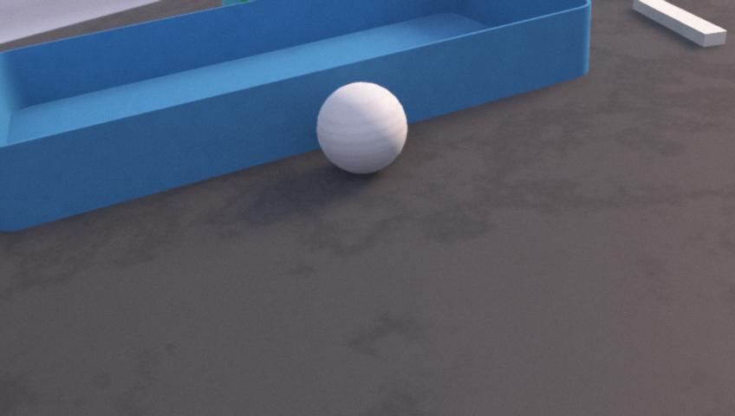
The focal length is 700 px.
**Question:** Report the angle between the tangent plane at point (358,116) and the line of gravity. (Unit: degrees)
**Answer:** about 39°

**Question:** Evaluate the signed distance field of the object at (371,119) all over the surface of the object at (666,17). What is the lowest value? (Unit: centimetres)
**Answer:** about 20.7 centimeters

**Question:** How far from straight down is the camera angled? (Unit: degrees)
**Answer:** about 60°

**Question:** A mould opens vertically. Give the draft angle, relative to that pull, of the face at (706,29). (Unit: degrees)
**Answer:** about 89°

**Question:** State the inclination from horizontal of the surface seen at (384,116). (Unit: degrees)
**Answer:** about 61°

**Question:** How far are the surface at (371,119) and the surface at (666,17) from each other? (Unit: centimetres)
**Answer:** about 25.7 centimeters

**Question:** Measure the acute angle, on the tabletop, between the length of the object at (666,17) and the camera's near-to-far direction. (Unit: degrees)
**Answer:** about 2°

